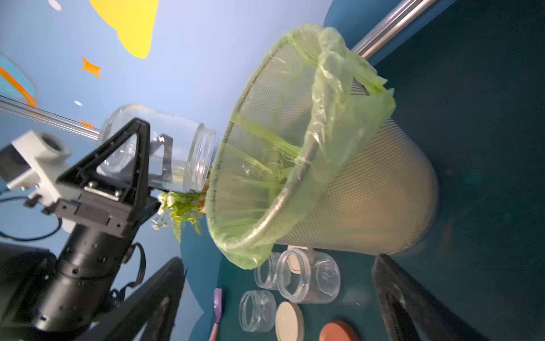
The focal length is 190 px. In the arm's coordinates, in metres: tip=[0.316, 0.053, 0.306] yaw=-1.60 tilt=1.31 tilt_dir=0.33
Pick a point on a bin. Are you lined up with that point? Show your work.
Bin: pixel (368, 192)
Spot straight below the gripper: (469, 301)
Offset right in the picture: about 0.002 m
Offset up in the picture: about 0.082 m
Picture right, in the arm's axes = (cos(yaw), sin(yaw)) = (cos(-1.60), sin(-1.60)) = (-0.029, -1.000)
Picture up, in the arm's axes = (-sin(yaw), cos(yaw)) = (1.000, -0.029)
Move = offset right * picture right + offset up * picture up = 0.002 * (-0.029, -1.000) + 0.082 * (1.000, -0.029) = (0.082, -0.004) m
New position = tip + move = (0.316, 0.053) + (0.082, -0.004) = (0.398, 0.049) m
Length of the move = sqrt(0.082^2 + (-0.004)^2) = 0.082 m
Lined up (within 0.02 m)? 0.082 >= 0.02, so no
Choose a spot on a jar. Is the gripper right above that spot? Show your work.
Jar: pixel (183, 139)
Spot straight below the gripper: (469, 301)
Offset right in the picture: about -0.096 m
Offset up in the picture: about 0.126 m
Picture right, in the arm's axes = (cos(yaw), sin(yaw)) = (cos(-1.60), sin(-1.60)) = (-0.029, -1.000)
Picture up, in the arm's axes = (-sin(yaw), cos(yaw)) = (1.000, -0.029)
Move = offset right * picture right + offset up * picture up = -0.096 * (-0.029, -1.000) + 0.126 * (1.000, -0.029) = (0.129, 0.092) m
New position = tip + move = (0.316, 0.053) + (0.129, 0.092) = (0.445, 0.145) m
Length of the move = sqrt(0.129^2 + 0.092^2) = 0.158 m
Lined up (within 0.02 m)? 0.158 >= 0.02, so no
